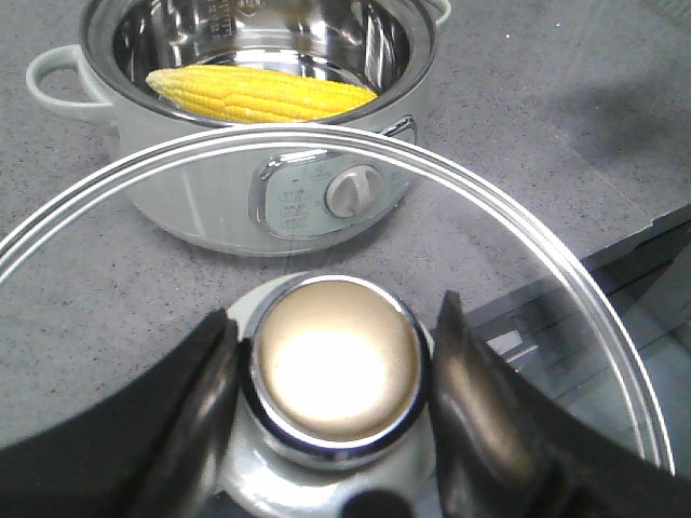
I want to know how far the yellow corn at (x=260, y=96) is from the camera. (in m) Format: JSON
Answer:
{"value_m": 0.381}
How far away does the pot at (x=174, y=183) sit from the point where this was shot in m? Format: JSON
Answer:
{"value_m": 0.334}
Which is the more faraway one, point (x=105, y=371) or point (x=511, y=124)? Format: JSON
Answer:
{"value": "point (x=511, y=124)"}
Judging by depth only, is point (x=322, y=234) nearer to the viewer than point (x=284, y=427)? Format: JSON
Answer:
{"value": false}
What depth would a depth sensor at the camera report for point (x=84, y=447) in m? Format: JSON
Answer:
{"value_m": 0.067}
